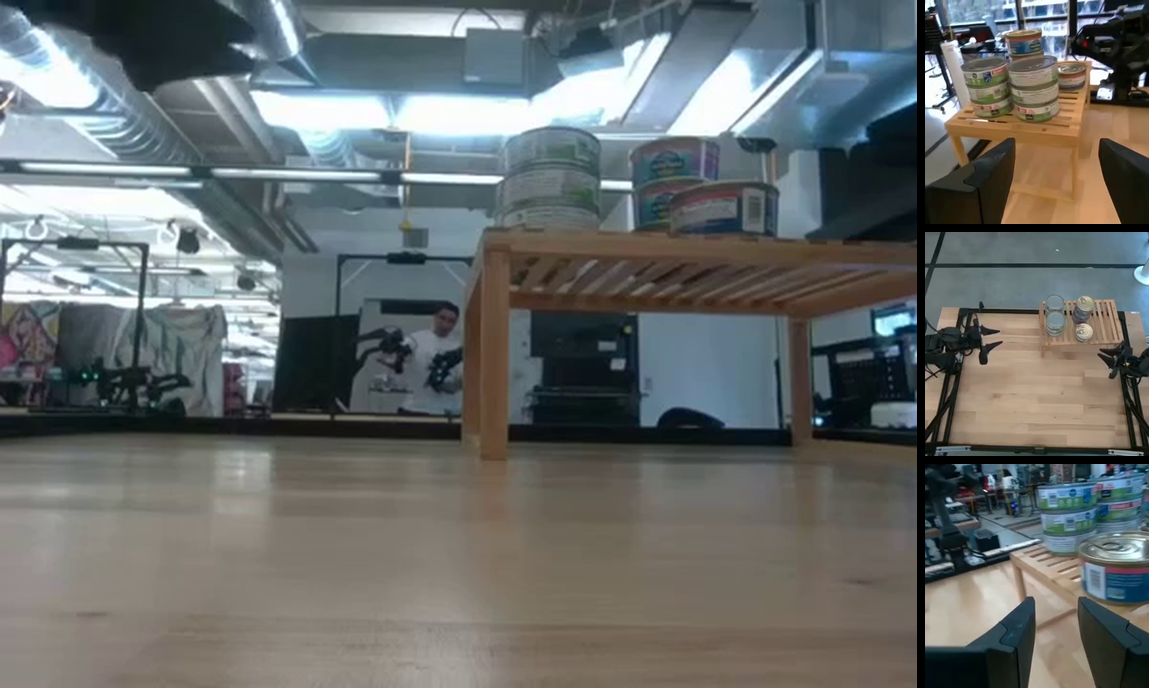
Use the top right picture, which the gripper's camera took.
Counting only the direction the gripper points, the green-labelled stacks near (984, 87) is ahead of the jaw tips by 0.252 m.
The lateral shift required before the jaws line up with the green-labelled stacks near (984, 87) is 0.101 m left.
